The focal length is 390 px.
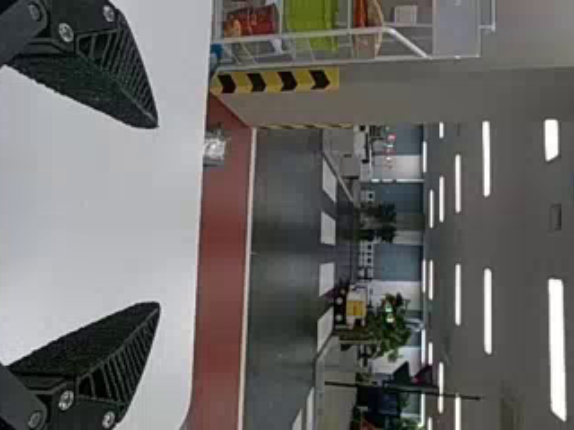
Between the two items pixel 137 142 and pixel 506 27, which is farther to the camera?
pixel 506 27

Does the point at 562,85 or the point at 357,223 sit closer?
the point at 562,85

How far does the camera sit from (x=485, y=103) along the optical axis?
92.66 inches

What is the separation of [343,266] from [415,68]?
26.637 ft

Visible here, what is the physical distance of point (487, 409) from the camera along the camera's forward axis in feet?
18.91

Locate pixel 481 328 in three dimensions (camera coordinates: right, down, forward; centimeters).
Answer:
(322.2, 188.6, 625.0)

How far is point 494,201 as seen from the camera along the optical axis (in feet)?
18.70

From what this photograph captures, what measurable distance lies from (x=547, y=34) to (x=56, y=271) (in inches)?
95.43

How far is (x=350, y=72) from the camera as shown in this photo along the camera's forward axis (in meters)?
2.21

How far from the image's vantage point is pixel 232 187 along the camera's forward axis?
9.599 feet

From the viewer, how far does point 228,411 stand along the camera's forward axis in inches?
112.28

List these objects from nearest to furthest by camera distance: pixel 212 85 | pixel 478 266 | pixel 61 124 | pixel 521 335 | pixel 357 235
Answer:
1. pixel 61 124
2. pixel 212 85
3. pixel 521 335
4. pixel 478 266
5. pixel 357 235

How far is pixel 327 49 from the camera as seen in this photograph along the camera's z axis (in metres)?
1.69

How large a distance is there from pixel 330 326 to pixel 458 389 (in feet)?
9.66

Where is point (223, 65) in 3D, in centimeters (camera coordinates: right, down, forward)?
(-28.9, -68.5, 178.9)

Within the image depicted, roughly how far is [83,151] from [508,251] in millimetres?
5655

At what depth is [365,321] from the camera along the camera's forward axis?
8876 millimetres

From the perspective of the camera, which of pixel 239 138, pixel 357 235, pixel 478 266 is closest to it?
pixel 239 138

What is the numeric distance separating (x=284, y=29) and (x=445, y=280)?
341.03 inches

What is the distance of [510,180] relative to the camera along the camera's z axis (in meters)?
4.97

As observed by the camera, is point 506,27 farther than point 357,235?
No

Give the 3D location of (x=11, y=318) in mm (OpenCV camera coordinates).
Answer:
(-203, 76, 297)

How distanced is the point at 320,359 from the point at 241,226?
4.24 metres
